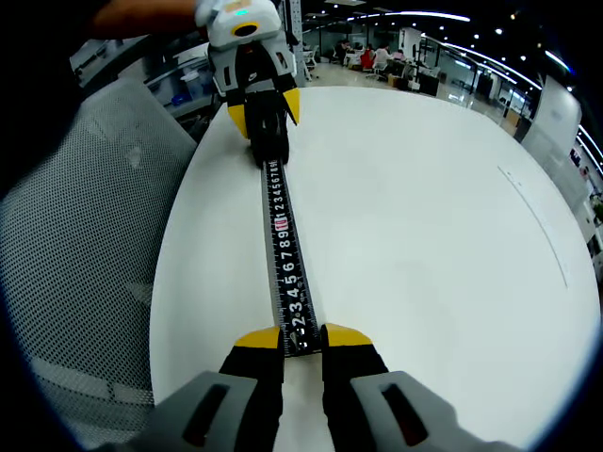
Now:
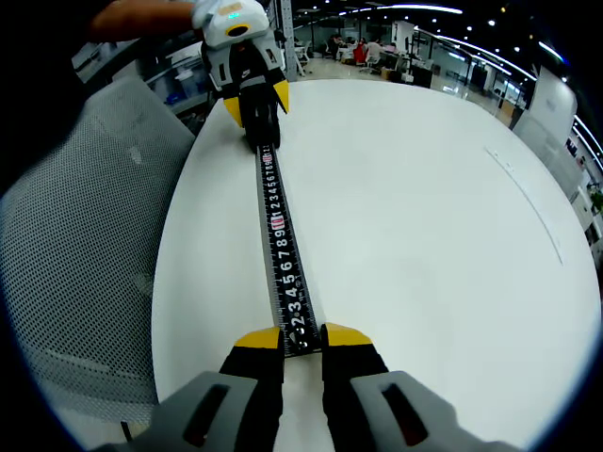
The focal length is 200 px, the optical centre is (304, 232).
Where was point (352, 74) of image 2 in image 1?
[359, 80]
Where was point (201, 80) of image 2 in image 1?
[206, 82]
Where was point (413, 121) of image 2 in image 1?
[422, 133]
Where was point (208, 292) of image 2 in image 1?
[208, 314]
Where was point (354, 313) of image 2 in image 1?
hidden
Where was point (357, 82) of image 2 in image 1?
[365, 89]
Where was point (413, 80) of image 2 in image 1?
[419, 88]
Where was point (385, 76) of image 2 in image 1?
[392, 83]
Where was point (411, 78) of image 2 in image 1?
[417, 86]
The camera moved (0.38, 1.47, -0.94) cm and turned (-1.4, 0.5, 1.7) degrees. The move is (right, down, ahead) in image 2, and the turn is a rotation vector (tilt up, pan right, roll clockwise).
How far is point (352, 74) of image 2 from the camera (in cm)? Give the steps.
In image 1: (359, 80)
Lens distortion: too large to triangulate
Depth by eye: about 298.5 cm
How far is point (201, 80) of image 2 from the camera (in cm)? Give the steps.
In image 1: (206, 82)
Lens distortion: too large to triangulate
Depth by eye: about 77.3 cm
